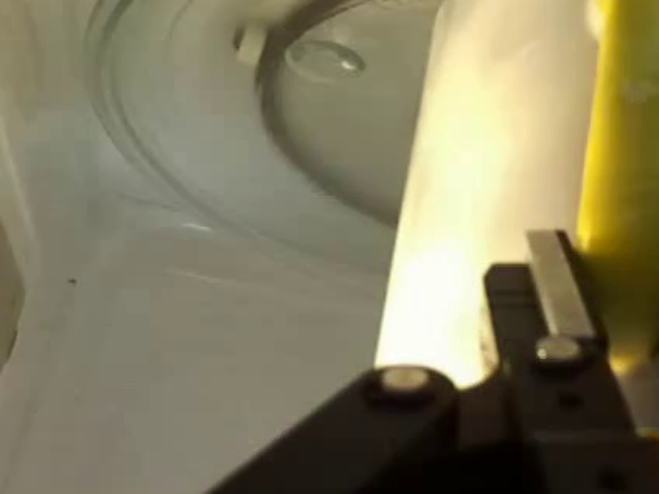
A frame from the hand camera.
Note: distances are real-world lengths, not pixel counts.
pixel x=205, y=202 / pixel x=550, y=473 distance	0.283 m
depth to the white mug at x=499, y=131	0.191 m
estimated depth of pixel x=627, y=459	0.100 m
the yellow handle at x=650, y=69 camera range	0.151 m
